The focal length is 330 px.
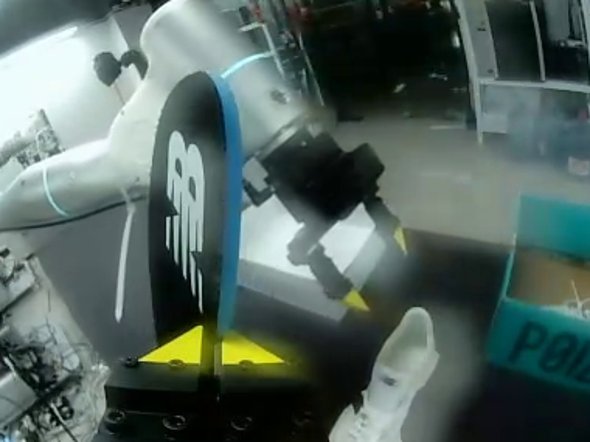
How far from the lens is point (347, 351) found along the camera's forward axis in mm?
574

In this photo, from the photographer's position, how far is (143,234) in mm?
1152

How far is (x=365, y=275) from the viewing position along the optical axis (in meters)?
0.701

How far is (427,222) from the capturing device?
6.542ft

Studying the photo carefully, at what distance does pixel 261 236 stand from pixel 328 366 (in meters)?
0.348

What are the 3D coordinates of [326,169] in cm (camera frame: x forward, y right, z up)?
(31.1, 3.1, 4.8)

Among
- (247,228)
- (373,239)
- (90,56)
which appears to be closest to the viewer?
(373,239)

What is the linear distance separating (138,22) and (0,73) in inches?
92.47

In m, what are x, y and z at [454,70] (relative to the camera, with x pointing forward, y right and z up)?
(3.547, 2.154, 1.830)

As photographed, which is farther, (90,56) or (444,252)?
(90,56)

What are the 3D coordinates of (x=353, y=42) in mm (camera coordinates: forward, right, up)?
(4417, 1015, 2643)

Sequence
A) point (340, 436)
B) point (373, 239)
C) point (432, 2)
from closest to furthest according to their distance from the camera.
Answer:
1. point (340, 436)
2. point (373, 239)
3. point (432, 2)

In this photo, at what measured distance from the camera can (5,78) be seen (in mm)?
2678

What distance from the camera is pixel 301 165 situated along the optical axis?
0.310 meters

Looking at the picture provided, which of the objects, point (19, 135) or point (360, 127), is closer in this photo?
point (19, 135)

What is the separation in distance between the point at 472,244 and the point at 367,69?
4546 mm

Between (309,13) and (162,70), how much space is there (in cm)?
363.3

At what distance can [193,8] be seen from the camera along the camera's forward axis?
27.6 cm

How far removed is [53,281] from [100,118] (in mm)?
3769

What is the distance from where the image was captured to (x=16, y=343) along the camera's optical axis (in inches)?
61.92

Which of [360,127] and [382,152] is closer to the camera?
[382,152]

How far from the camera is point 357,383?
20.10 inches

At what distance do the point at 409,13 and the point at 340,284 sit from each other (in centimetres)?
444.3
